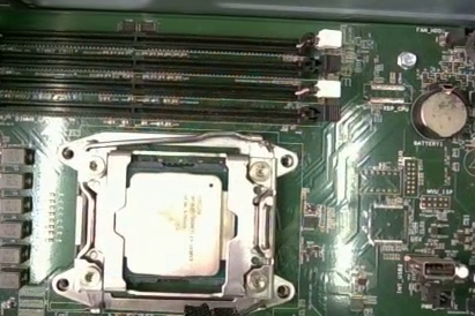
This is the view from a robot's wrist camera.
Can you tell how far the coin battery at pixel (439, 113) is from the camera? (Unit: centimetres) ~19.4 centimetres
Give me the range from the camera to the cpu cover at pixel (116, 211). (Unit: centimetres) ~18.9 centimetres
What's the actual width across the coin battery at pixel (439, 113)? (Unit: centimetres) ~2.4 centimetres
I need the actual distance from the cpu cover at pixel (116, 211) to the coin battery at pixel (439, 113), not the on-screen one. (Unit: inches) ~5.6 inches
